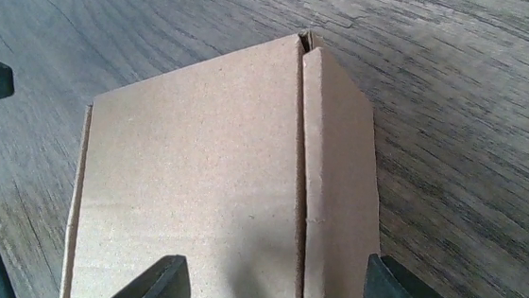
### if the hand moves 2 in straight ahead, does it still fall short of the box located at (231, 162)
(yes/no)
no

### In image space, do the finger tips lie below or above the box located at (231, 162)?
below

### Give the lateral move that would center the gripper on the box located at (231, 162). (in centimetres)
left 1.4 cm

